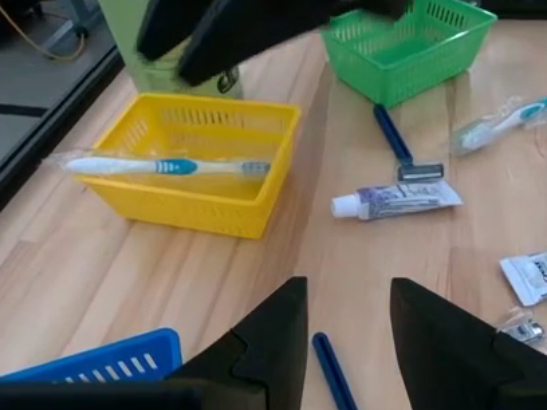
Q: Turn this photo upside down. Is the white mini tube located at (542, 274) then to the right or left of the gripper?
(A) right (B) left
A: B
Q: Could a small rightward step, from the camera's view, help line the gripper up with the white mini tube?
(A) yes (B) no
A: A
